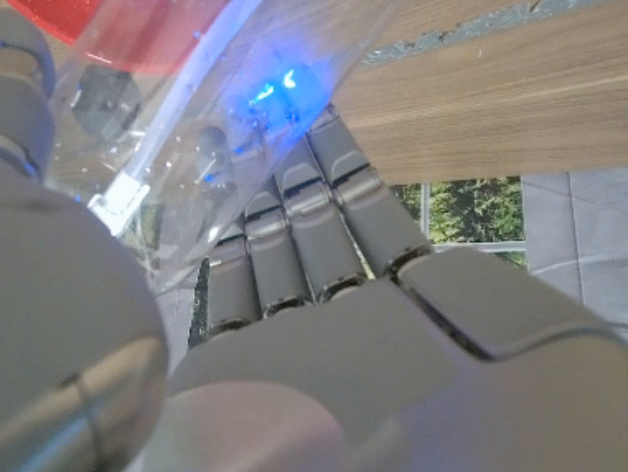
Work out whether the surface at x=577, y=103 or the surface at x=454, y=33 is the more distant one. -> The surface at x=577, y=103
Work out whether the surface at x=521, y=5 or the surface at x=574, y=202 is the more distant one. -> The surface at x=574, y=202
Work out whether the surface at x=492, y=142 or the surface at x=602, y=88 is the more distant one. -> The surface at x=492, y=142
